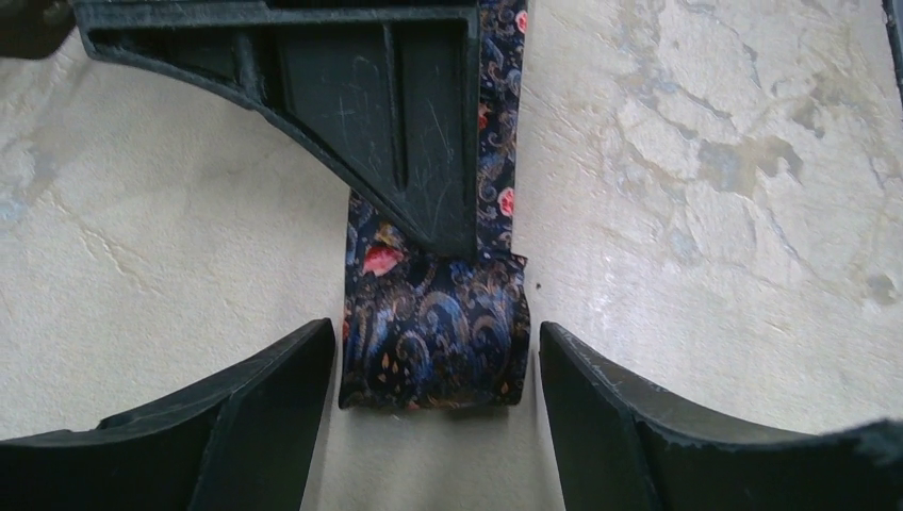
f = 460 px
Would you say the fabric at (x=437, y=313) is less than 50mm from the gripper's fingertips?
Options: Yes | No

Yes

